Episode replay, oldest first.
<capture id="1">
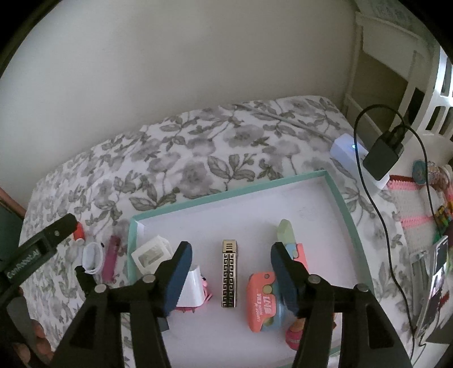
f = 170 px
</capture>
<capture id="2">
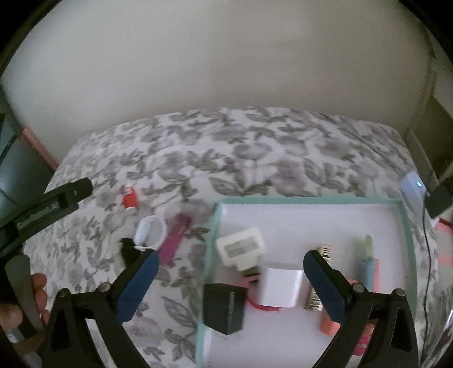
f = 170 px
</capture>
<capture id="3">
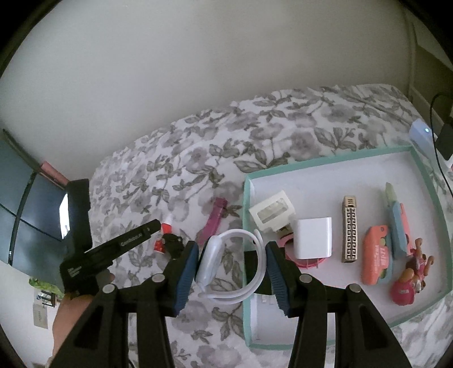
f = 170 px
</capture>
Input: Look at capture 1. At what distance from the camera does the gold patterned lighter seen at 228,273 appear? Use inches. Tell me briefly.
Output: Roughly 7.2 inches from the viewpoint.
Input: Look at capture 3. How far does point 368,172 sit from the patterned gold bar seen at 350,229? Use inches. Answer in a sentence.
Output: I'd say 4.2 inches.
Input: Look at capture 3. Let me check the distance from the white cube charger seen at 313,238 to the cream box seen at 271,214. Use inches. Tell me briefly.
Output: Looks like 2.5 inches.
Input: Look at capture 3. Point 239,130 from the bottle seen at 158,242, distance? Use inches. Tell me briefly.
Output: Approximately 10.8 inches.
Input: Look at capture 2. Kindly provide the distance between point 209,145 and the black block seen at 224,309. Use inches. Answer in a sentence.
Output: I'd say 11.3 inches.
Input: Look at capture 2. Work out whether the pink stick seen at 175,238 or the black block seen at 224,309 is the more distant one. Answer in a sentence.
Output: My answer is the pink stick.
